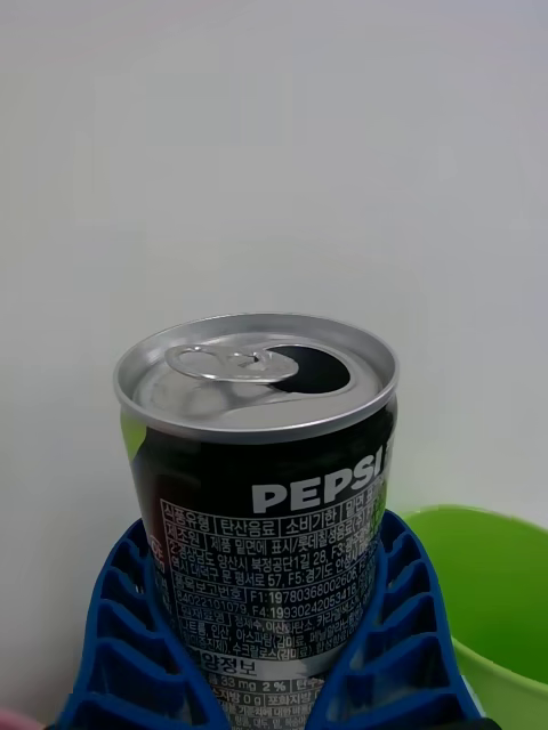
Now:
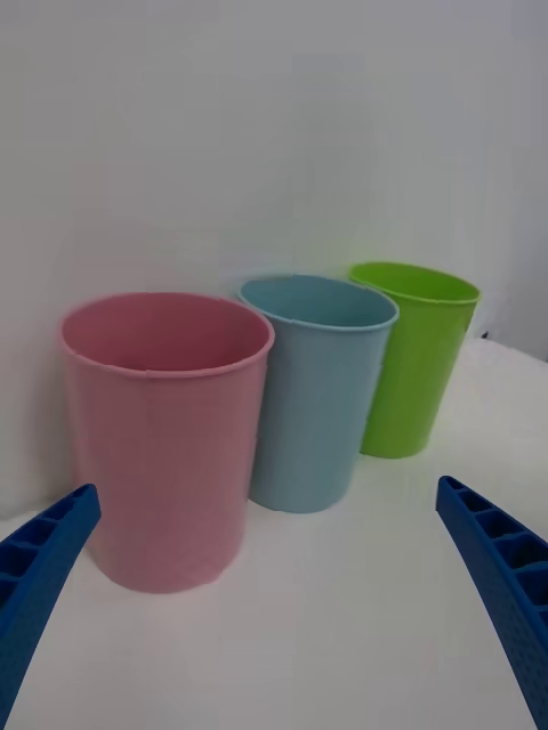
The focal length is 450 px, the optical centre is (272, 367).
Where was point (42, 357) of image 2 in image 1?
out of view
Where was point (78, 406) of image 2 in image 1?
out of view
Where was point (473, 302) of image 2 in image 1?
out of view
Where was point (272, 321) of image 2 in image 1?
out of view
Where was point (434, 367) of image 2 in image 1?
out of view
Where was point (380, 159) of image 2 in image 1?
[435, 356]
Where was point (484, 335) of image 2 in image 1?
out of view
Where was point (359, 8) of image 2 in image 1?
[389, 132]
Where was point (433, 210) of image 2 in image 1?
[521, 410]
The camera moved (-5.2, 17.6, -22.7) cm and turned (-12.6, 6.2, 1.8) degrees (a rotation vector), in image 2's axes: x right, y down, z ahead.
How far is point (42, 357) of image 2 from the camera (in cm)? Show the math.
Same point in image 1: out of view, so can't triangulate
Estimated depth ≈ 39.6 cm
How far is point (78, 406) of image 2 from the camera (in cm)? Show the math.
Same point in image 1: out of view, so can't triangulate
Estimated depth ≈ 31.9 cm
